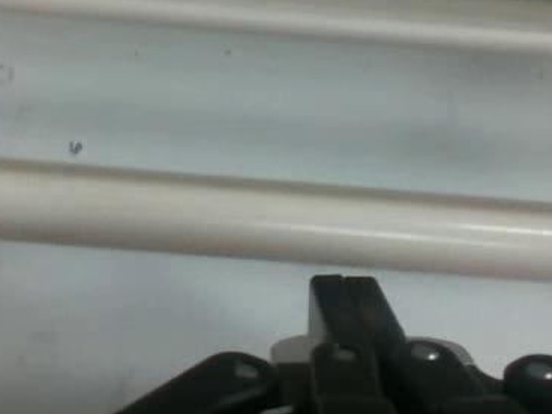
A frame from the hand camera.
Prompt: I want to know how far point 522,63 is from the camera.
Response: 42.5 cm

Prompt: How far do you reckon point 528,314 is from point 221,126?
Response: 13.8 cm

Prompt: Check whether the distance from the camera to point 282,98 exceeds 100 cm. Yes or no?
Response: No

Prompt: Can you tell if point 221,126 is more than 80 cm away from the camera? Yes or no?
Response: No

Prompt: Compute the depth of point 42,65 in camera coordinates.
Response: 37.8 cm

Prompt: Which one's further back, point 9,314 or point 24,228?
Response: Point 9,314

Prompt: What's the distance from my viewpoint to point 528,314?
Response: 34.3 cm

